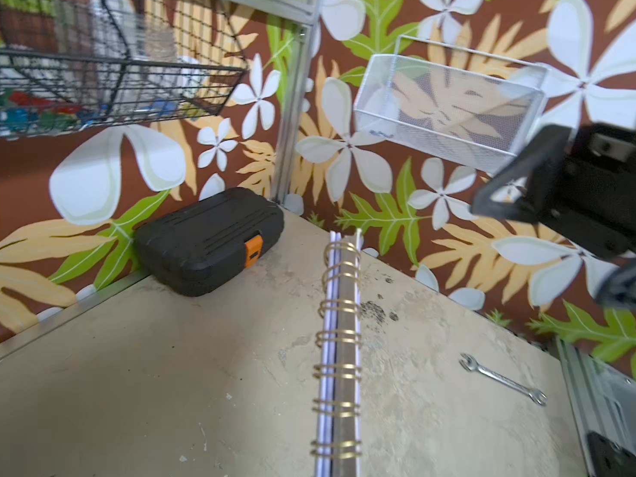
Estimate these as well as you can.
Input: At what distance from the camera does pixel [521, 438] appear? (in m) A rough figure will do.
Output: 0.37 m or so.
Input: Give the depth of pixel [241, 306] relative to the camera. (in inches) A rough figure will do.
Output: About 17 in from the camera.
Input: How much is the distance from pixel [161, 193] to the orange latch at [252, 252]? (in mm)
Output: Straight line: 164 mm.
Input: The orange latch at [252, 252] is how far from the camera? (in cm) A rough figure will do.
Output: It's about 49 cm away.
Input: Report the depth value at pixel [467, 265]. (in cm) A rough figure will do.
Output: That's 58 cm.
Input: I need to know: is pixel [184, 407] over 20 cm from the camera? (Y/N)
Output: Y
